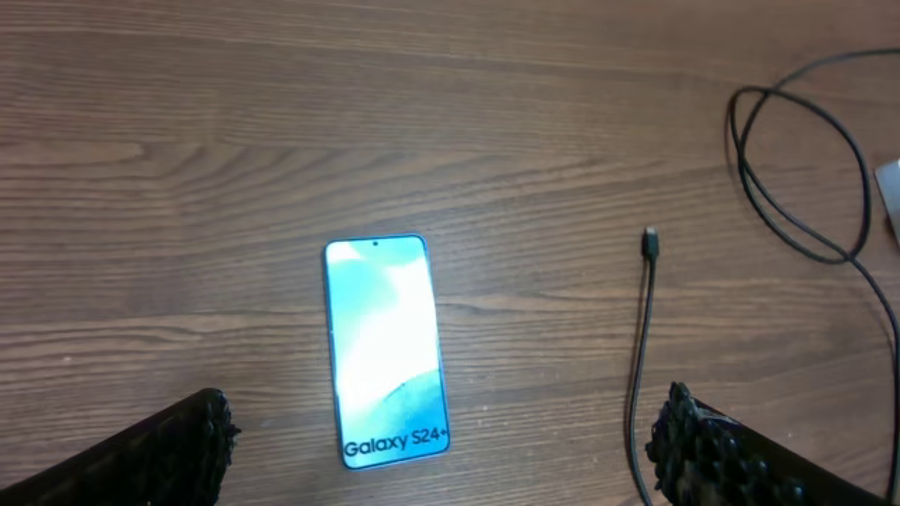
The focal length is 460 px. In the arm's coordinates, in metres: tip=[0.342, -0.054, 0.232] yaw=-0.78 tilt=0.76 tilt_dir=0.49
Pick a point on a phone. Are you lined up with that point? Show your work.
Phone: at (380, 293)
Going straight down, the gripper lands at: (358, 387)
Offset right in the image ≈ 0.012 m
Offset up in the image ≈ 0.066 m
Image right, in the arm's axes = (cos(yaw), sin(yaw)) = (cos(-0.78), sin(-0.78)) = (0.711, -0.703)
Image up, in the arm's axes = (-sin(yaw), cos(yaw)) = (0.703, 0.711)
Move = offset right × image right + offset up × image up = 0.012 × (0.711, -0.703) + 0.066 × (0.703, 0.711) = (0.055, 0.038) m
New position = tip + move = (0.342, -0.054) + (0.055, 0.038) = (0.397, -0.016) m
Length of the move = √(0.055² + 0.038²) = 0.067 m
Lined up (within 0.02 m)? 0.067 ≥ 0.02, so no
